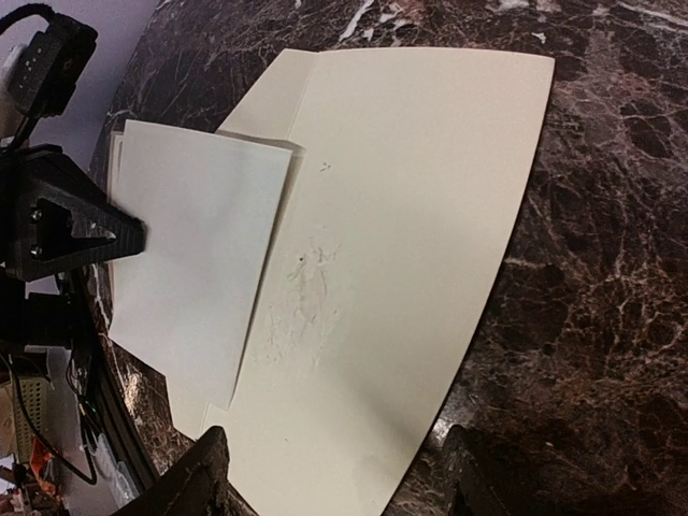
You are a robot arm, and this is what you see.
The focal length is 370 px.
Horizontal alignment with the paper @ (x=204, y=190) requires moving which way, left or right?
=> From what I can see, left.
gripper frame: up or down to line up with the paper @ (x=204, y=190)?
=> Shift up.
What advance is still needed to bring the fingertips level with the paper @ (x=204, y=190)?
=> Approximately 10.3 cm.
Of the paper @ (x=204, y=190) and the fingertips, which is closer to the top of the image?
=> The paper @ (x=204, y=190) is closer to the top edge than the fingertips.
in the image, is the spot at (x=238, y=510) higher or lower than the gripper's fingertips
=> The spot at (x=238, y=510) is lower in the image.
